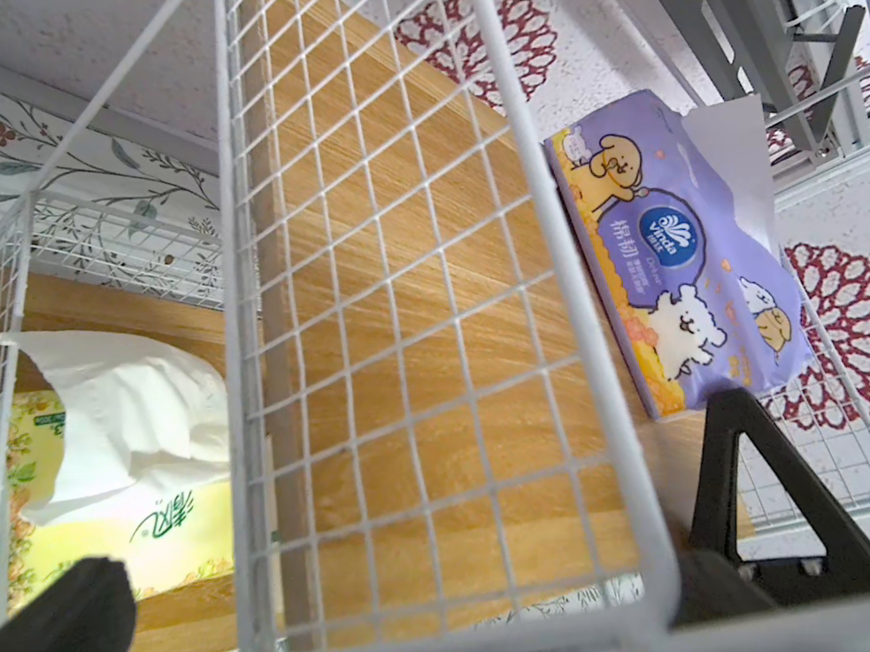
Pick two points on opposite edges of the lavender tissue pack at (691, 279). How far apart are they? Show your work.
Actual size: about 13.7 cm
Endpoints: (611, 104), (741, 386)
Size in the image = sqrt((741 - 611)^2 + (386 - 104)^2) = 311 px
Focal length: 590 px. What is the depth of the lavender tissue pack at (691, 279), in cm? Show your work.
Distance from the camera = focal length * actual size / size in the image = 590 * 13.7 / 311 = 26.0 cm
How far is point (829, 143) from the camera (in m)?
0.70
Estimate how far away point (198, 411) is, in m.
0.30
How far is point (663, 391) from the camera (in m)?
0.25
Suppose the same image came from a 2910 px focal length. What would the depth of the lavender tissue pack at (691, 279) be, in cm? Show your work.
Distance from the camera = focal length * actual size / size in the image = 2910 * 13.7 / 311 = 128.2 cm
